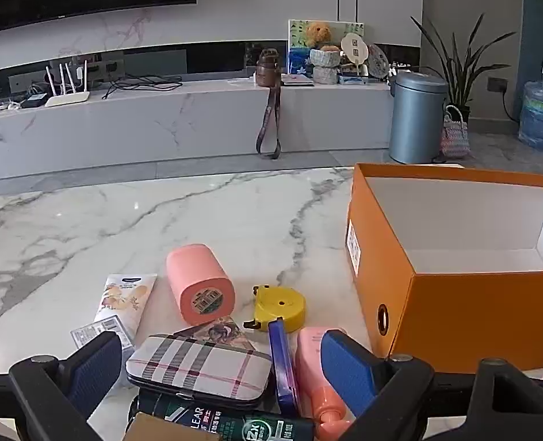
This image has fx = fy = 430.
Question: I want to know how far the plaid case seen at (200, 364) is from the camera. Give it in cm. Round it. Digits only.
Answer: 30

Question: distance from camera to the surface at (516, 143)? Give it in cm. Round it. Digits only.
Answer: 236

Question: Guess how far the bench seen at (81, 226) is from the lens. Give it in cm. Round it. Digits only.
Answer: 57

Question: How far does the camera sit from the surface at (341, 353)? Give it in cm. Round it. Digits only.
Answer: 12

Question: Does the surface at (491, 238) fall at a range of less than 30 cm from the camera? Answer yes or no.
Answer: no

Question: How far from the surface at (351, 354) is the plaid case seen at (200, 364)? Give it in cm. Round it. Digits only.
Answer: 21

